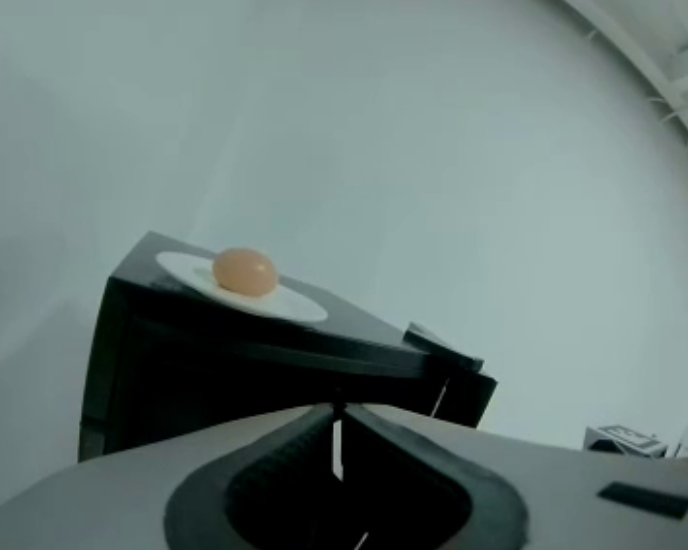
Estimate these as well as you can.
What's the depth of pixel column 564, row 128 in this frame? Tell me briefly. It's roughly 101.6 centimetres from the lens.
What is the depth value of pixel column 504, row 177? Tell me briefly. Approximately 98.8 centimetres.
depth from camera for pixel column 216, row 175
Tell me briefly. I'd say 83.7 centimetres.
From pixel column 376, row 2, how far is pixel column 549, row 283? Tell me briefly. Just about 129.9 centimetres.
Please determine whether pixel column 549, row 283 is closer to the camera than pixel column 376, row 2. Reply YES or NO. NO
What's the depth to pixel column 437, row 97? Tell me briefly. Estimated at 92.2 centimetres.
